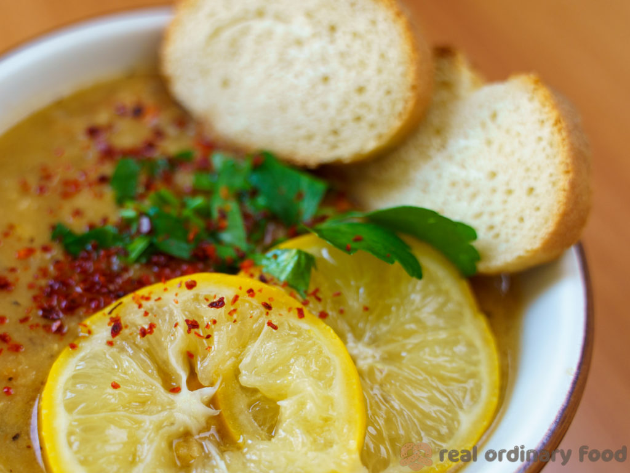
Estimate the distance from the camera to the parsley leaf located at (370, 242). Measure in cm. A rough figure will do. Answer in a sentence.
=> It's about 15cm away.
